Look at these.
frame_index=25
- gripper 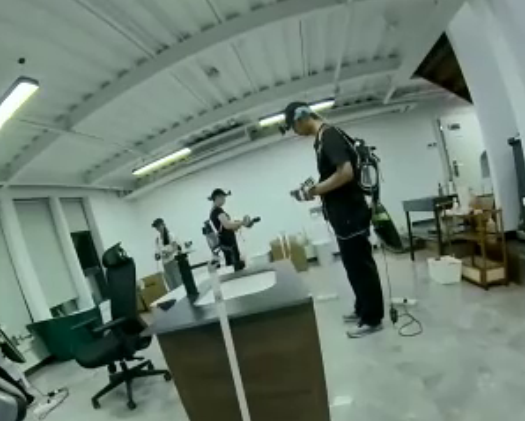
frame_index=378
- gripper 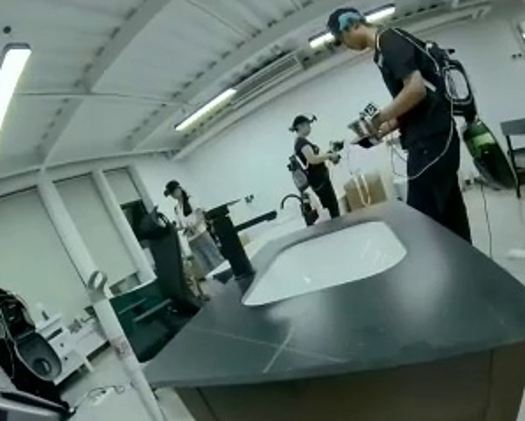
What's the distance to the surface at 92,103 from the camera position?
It's about 9.5 ft away.
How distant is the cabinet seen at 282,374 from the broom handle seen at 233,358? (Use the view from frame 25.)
It comes to 0.6 ft.
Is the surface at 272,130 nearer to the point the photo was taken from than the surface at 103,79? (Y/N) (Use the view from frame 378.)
N.
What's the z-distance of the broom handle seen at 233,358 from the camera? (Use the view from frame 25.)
It's 1.9 ft away.
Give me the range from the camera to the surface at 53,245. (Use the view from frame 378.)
The camera is 9.7 ft from the surface at 53,245.
